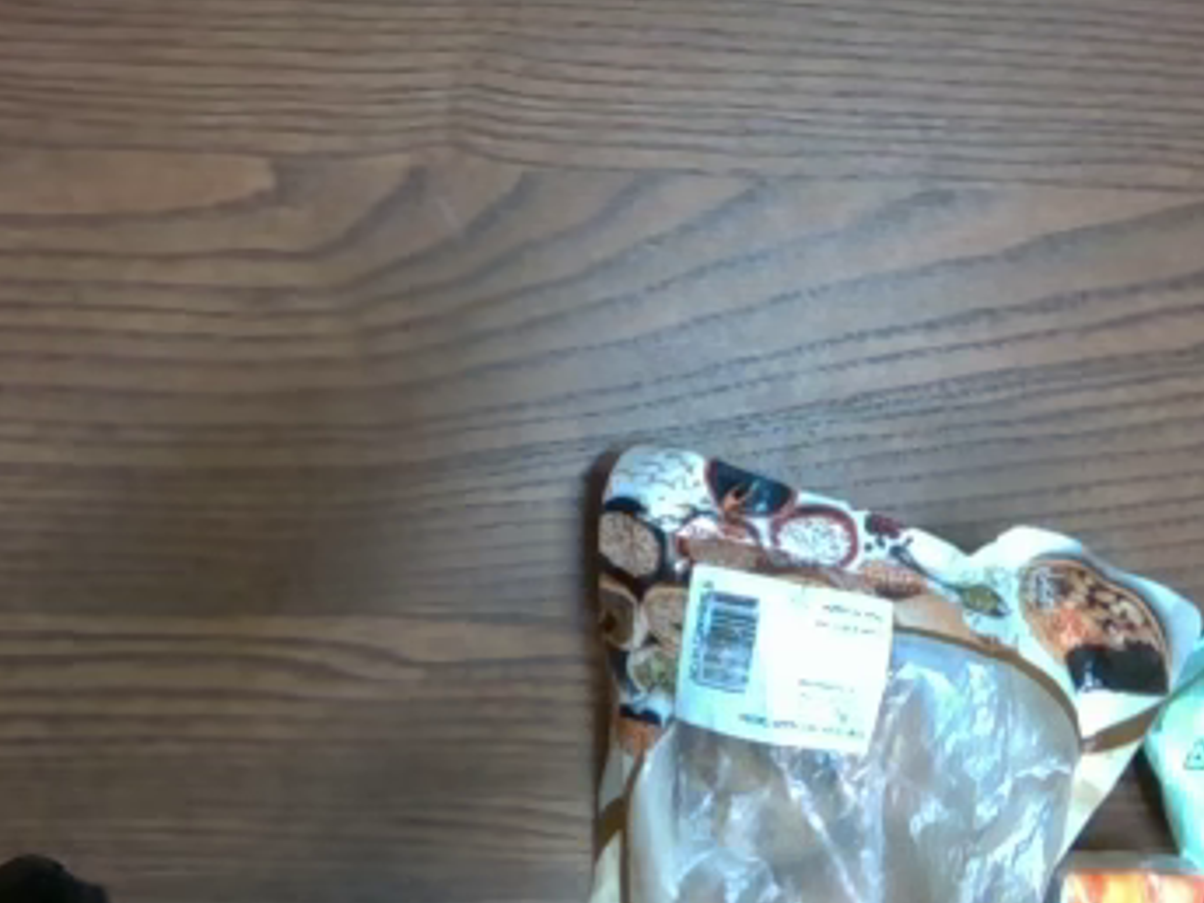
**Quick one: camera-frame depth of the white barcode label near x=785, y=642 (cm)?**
27.0

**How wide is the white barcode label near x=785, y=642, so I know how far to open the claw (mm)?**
48

